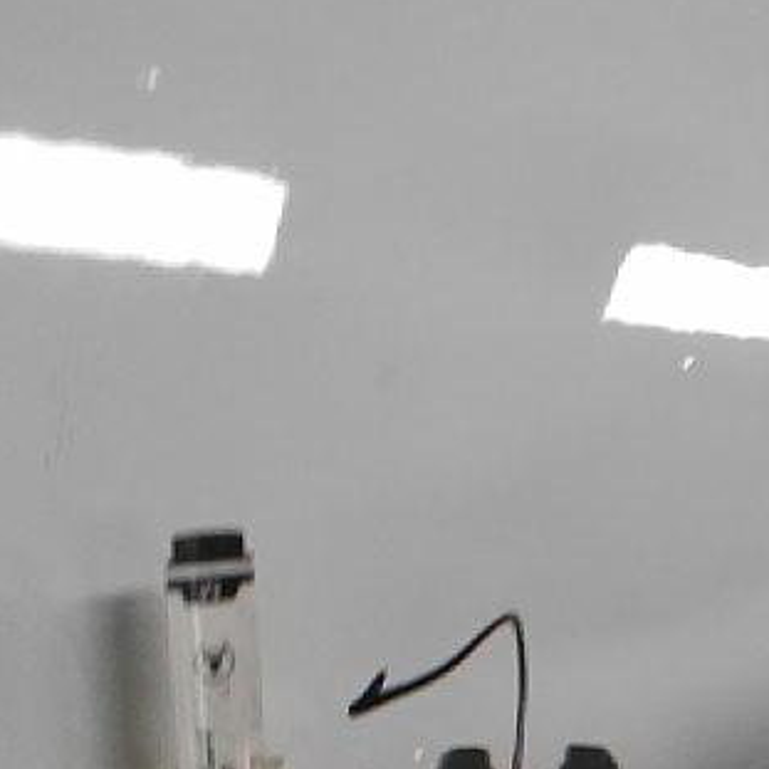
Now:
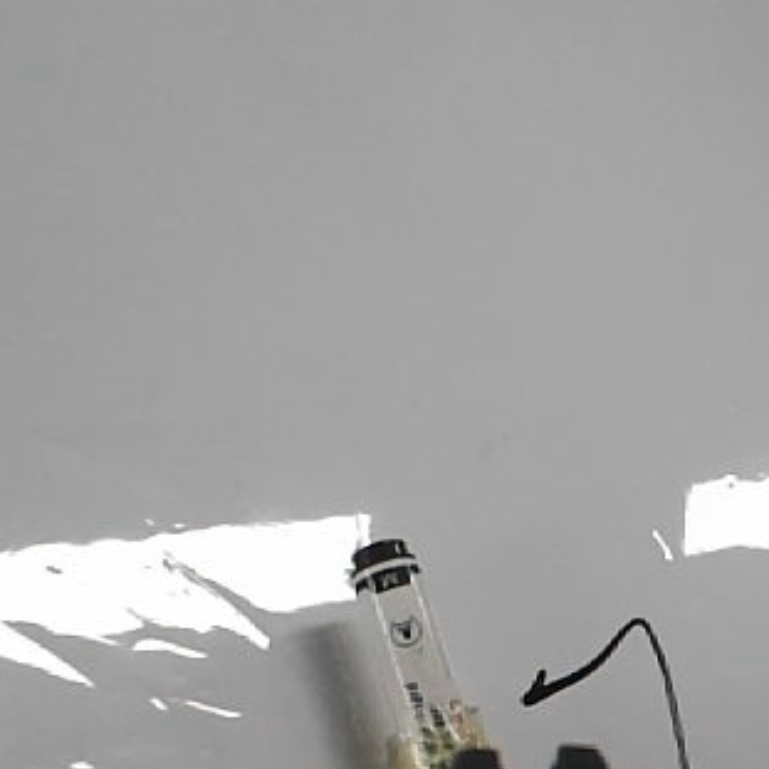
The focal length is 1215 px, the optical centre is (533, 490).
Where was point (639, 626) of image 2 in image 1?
[507, 624]
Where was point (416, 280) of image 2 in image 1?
[355, 139]
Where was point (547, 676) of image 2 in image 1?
[386, 680]
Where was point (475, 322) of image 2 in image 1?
[417, 210]
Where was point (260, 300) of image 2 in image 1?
[141, 136]
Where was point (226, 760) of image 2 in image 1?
out of view
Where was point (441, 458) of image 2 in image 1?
[328, 389]
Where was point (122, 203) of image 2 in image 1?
out of view
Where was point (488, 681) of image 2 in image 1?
[315, 682]
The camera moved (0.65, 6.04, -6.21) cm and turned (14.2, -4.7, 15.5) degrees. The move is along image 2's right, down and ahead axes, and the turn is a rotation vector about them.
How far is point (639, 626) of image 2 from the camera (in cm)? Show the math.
In image 1: (507, 624)
Lens distortion: small
With the camera's turn undone = (507, 624) rotated by (-14.2, 4.7, -15.5) degrees = (689, 930)
Shift in y = 930 - 626 = 304 px
Pixels from centre = 930 - 490 = 440 px
Depth = (focal length · move down - pixels from centre · move ahead) / shift = (1215 · 6.04 - 440 · (-6.21)) / 304 = (7338.6 - (-2732.4)) / 304 = 10071 / 304 = 33.1 cm
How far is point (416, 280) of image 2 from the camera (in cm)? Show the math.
In image 1: (355, 139)
Lens distortion: small
With the camera's turn undone = (355, 139) rotated by (-14.2, 4.7, -15.5) degrees = (416, 492)
Shift in y = 492 - 280 = 212 px
Pixels from centre = 492 - 490 = 2 px
Depth = (focal length · move down - pixels from centre · move ahead) / shift = (1215 · 6.04 - 2 · (-6.21)) / 212 = (7338.6 - (-12.42)) / 212 = 7351.02 / 212 = 34.7 cm
